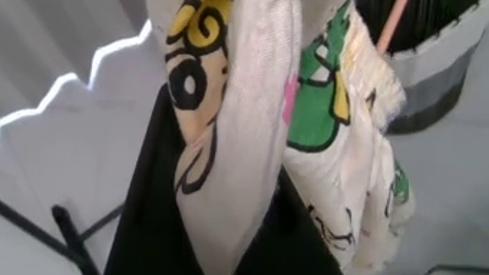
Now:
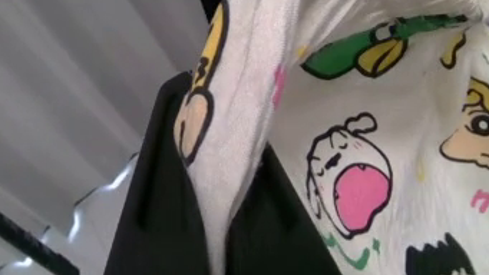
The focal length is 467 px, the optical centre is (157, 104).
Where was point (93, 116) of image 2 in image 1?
[14, 31]
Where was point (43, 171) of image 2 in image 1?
out of view
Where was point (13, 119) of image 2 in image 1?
out of view
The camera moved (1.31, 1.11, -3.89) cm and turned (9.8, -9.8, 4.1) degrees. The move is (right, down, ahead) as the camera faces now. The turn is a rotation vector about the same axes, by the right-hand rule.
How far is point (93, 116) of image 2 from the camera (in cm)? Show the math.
In image 1: (14, 31)
Lens distortion: small
Corrected for the turn = (14, 31) rotated by (-9.8, 9.8, -4.1) degrees = (97, 120)
Parallax in x = 97 - 93 = 4 px, too small to triangulate
Depth by eye ≈ 151.9 cm
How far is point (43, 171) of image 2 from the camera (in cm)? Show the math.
In image 1: out of view, so can't triangulate
Depth by eye ≈ 152.6 cm
